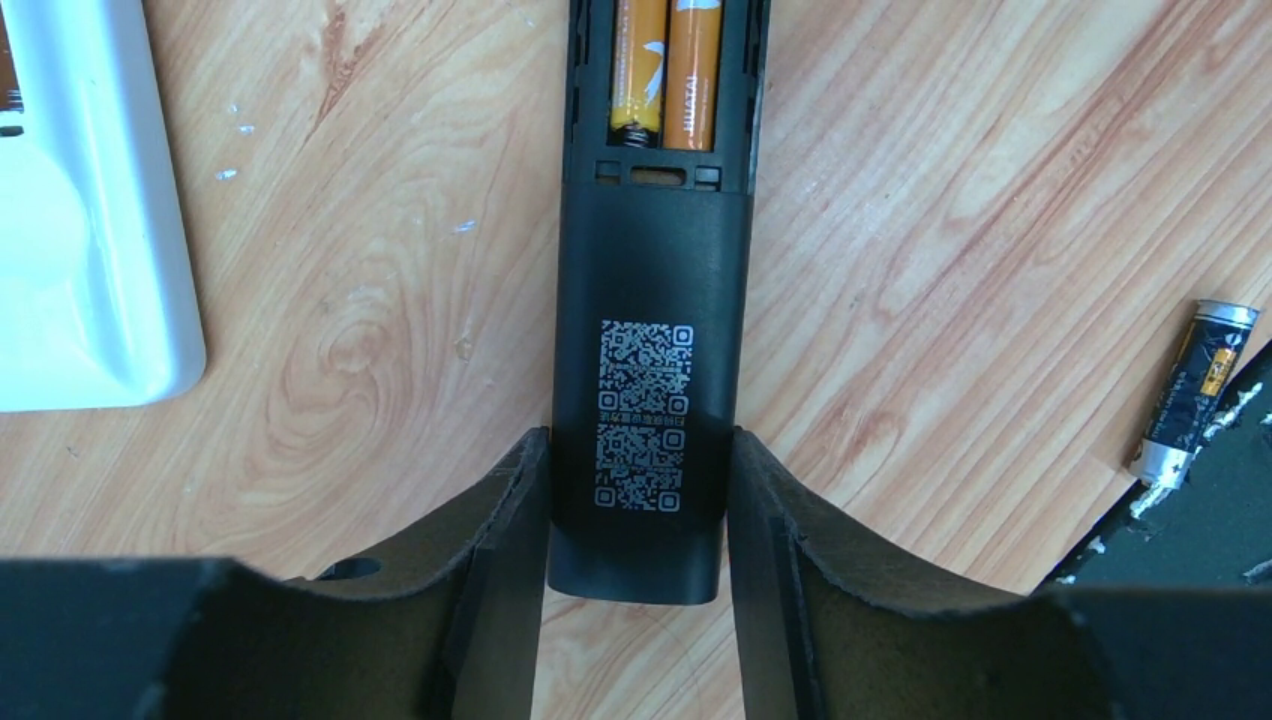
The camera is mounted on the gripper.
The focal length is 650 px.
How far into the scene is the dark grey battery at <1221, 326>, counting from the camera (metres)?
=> approximately 0.137 meters
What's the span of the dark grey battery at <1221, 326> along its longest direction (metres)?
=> approximately 0.043 meters
